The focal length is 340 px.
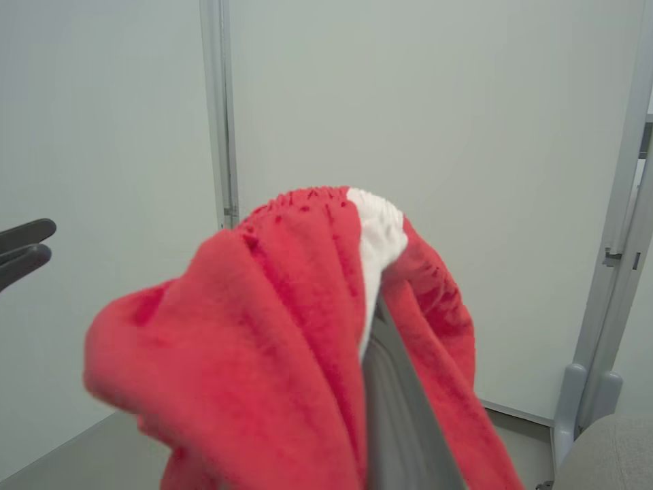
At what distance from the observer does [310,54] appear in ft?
2.73

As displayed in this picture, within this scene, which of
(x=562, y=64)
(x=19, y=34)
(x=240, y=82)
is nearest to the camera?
(x=19, y=34)

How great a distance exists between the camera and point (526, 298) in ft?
2.37

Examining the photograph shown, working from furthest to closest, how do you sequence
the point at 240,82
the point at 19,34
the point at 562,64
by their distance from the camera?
the point at 240,82 → the point at 562,64 → the point at 19,34

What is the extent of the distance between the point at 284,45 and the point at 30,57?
546mm

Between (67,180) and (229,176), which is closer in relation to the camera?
(67,180)

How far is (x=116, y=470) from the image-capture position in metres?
0.72

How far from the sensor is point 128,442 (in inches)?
31.28

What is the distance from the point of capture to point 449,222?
76.6 centimetres

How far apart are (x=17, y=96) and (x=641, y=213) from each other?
3.643 feet

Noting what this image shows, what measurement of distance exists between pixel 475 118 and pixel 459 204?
18.6 centimetres

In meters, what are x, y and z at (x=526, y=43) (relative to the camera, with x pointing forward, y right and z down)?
(0.624, 0.389, -0.391)

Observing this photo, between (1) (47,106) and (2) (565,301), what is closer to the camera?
(1) (47,106)

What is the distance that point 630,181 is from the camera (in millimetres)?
594

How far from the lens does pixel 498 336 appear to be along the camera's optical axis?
76.7 cm

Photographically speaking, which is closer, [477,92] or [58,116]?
[58,116]

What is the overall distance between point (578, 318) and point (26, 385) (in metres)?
1.11

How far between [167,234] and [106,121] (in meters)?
0.28

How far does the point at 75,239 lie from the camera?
0.64 meters

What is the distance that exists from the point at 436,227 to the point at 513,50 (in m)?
0.39

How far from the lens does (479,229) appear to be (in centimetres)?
73.7

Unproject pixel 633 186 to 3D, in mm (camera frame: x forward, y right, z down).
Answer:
(594, 576, -110)

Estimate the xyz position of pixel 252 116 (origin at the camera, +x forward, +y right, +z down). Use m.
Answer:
(0.957, -0.214, -0.370)
